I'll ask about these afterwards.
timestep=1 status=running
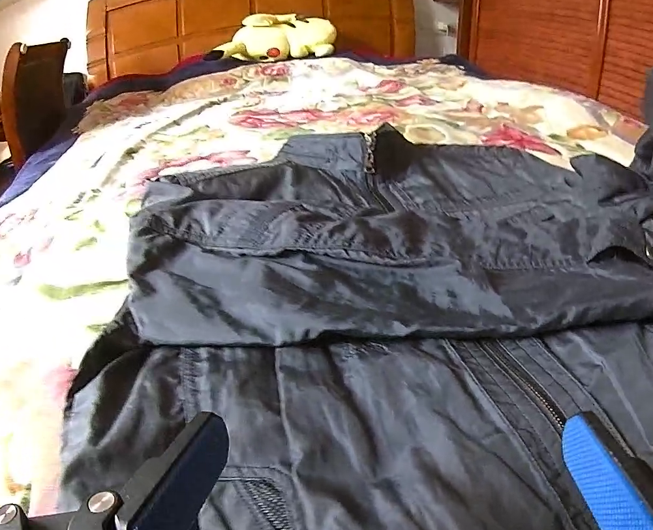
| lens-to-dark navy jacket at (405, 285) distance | 0.275 meters |
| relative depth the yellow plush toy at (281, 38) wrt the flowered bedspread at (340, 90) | 0.283 meters |
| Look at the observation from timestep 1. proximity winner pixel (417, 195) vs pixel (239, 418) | Pixel (239, 418) |
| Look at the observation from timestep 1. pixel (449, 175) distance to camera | 0.442 meters |
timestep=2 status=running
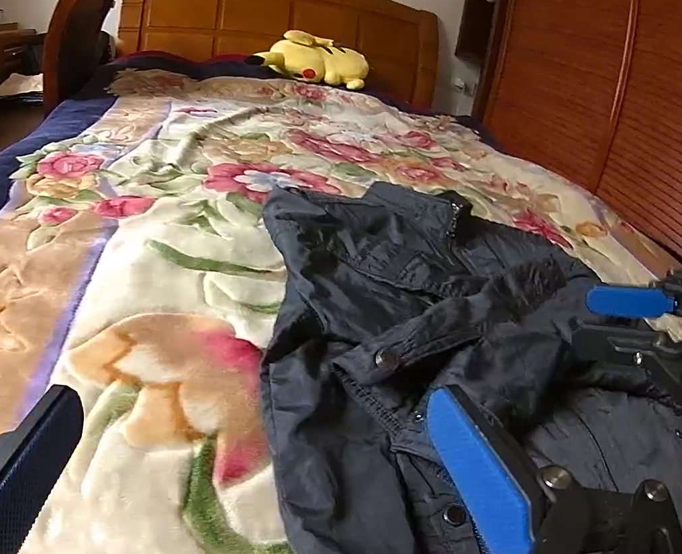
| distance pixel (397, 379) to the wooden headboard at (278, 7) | 1.705 meters |
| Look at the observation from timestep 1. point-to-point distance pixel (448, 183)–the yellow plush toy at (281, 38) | 1.205 meters |
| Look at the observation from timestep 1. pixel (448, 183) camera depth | 0.429 meters |
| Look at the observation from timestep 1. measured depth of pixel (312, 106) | 0.873 meters |
